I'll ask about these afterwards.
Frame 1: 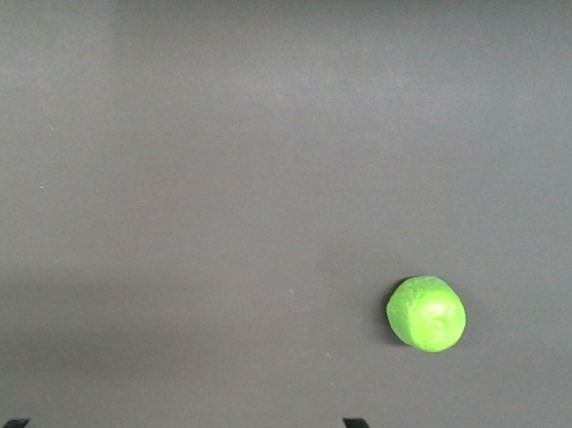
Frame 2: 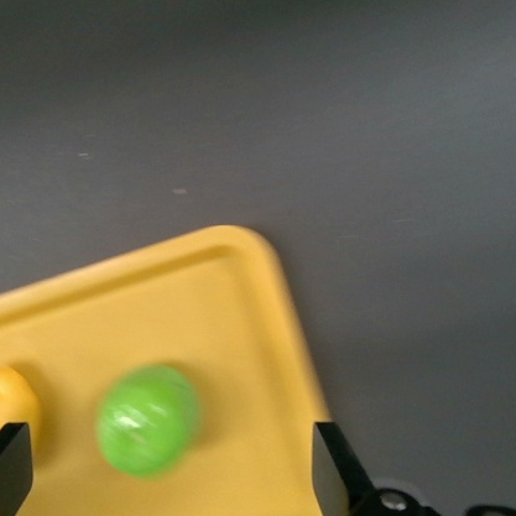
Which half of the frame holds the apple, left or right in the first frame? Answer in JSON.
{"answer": "right"}

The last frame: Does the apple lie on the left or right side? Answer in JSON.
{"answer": "left"}

